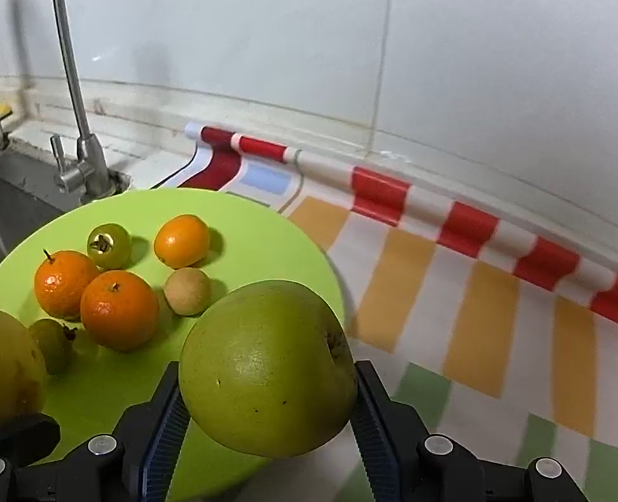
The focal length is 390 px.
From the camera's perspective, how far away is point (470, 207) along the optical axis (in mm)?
252

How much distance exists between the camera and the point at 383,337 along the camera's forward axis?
21.4cm

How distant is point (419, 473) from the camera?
0.072 meters

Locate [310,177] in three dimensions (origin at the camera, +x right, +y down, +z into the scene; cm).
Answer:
(0.2, -5.7, 30.3)

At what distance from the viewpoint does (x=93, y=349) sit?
0.596 ft

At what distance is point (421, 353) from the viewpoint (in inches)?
8.13

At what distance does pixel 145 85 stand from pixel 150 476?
37.8 centimetres

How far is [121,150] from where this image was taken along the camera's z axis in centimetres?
36.5

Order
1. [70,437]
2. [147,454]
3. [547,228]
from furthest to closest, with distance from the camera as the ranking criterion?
[547,228]
[70,437]
[147,454]

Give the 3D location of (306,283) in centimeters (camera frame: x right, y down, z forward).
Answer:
(-0.1, 1.8, 21.8)

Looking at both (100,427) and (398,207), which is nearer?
(100,427)

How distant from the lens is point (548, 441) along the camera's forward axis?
16.6cm

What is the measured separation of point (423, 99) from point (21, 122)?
1.765 ft

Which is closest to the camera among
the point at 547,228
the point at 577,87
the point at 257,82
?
the point at 577,87

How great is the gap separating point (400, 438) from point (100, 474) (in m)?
0.066

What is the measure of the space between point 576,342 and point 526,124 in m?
0.148

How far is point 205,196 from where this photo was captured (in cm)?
26.9

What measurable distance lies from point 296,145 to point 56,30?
0.358m

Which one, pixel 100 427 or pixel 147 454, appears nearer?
pixel 147 454

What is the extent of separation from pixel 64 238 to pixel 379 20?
0.259 meters

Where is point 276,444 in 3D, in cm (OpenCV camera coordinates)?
(-0.7, 4.7, 8.7)

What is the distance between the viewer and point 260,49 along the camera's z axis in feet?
0.909

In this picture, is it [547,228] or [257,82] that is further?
[257,82]
